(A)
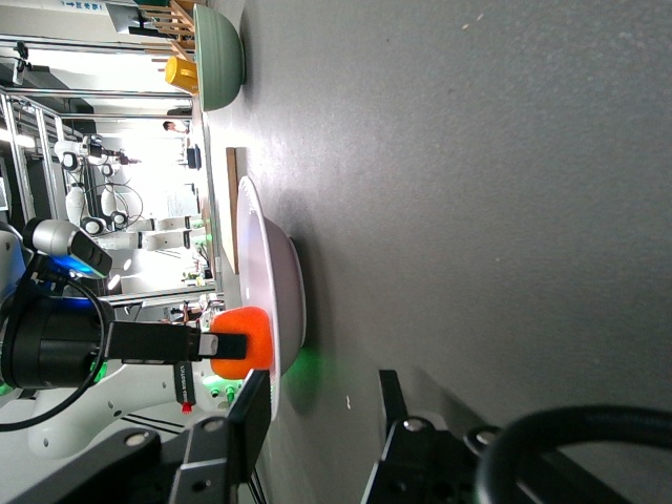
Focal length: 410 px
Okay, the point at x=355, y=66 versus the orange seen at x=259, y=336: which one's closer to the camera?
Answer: That would be the point at x=355, y=66.
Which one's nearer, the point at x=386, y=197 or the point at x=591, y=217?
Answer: Should be the point at x=591, y=217.
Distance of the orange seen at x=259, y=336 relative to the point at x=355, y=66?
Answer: They're about 21.5 centimetres apart.
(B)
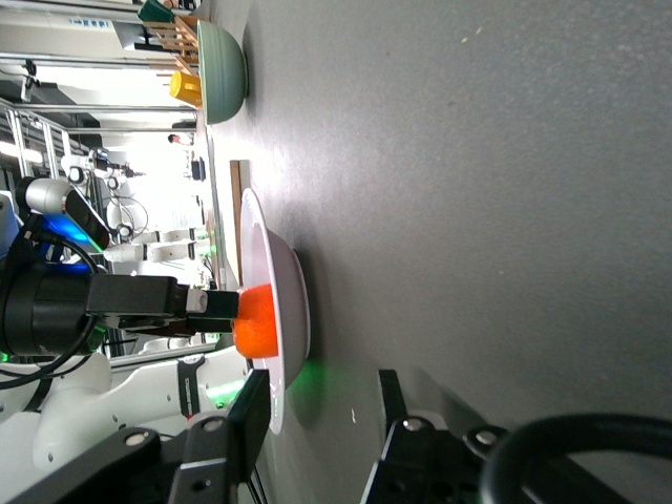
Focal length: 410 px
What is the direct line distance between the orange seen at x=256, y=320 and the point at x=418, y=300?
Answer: About 19.9 centimetres, straight-line.
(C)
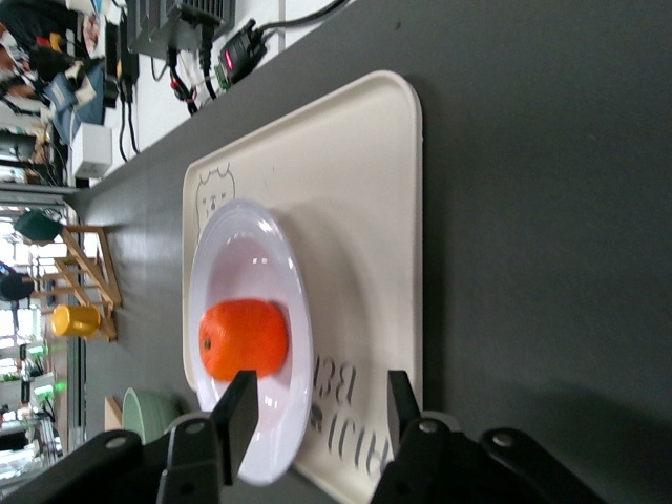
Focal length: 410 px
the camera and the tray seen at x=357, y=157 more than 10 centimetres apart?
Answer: Yes.
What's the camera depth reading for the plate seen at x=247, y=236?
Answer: The camera is 34.5 centimetres from the plate seen at x=247, y=236.
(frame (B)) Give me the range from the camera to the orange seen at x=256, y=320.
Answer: It's roughly 33.5 centimetres from the lens.
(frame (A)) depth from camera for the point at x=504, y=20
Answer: Depth: 11.1 centimetres.
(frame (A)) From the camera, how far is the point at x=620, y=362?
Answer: Around 8.9 centimetres.
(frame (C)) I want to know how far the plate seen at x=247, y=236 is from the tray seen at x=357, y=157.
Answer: Somewhere around 13.0 centimetres.
